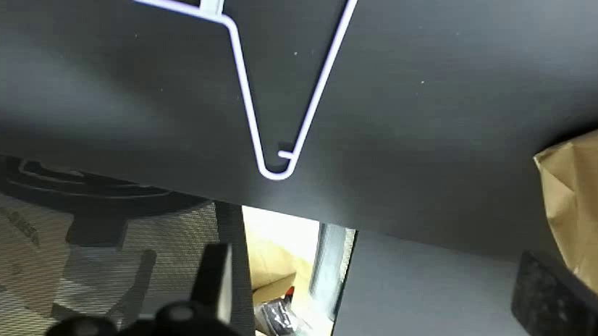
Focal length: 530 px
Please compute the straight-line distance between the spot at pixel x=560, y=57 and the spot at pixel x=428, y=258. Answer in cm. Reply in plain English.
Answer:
Roughly 30.3 centimetres in a straight line.
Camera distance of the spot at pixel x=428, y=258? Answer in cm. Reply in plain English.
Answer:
Depth: 69.1 centimetres.
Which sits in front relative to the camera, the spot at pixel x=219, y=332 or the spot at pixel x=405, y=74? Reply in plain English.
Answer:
Going with the spot at pixel x=219, y=332.
